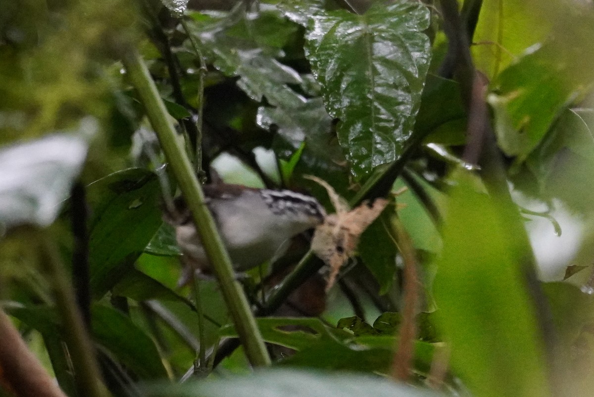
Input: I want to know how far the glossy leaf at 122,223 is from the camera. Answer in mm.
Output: Around 495 millimetres.
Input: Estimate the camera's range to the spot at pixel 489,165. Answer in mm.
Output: Around 442 millimetres.
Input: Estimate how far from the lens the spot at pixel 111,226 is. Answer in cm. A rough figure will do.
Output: Around 49 centimetres.
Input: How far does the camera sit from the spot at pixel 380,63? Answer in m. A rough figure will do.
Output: Around 0.47 metres.
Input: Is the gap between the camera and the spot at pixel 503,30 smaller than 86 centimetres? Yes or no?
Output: Yes.
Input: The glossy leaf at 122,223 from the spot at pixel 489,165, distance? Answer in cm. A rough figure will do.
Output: Around 21 centimetres.
